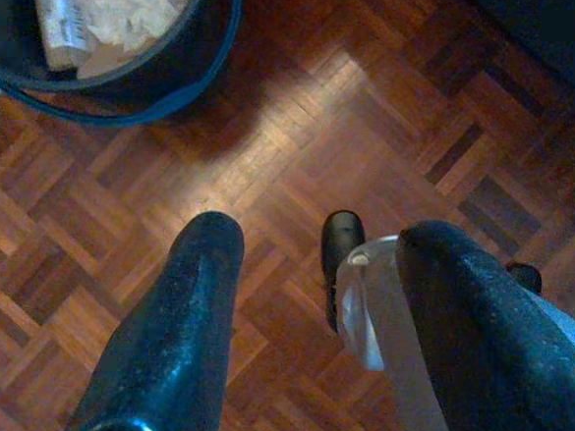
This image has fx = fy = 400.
Operator: Along the viewing direction, how far away is the point at (290, 307) in m? Just the number.
Robot: 0.639
Operator: How far does the point at (456, 326) lie from the point of view of this shot in m? Just the number.
Robot: 0.072
Operator: Of the point at (532, 334) and the point at (296, 46), which has the smaller depth?
Robot: point at (532, 334)
Operator: Looking at this photo, what's the depth of the point at (268, 127) in m? Just the number.
Robot: 0.640
Operator: the depth at the point at (437, 6) in m? Just the number.
Robot: 0.634
Operator: How much distance separates the camera from the point at (180, 169) in m? Just the number.
Robot: 0.644
